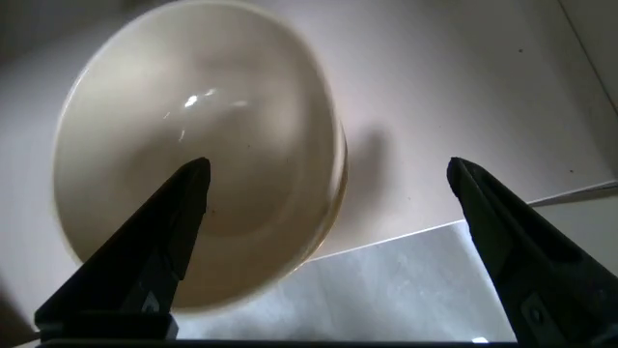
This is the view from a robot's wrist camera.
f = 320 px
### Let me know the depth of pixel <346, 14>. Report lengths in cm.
about 23.1 centimeters

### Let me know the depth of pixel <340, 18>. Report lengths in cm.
about 23.1 centimeters

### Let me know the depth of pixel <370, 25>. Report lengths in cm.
about 22.6 centimeters

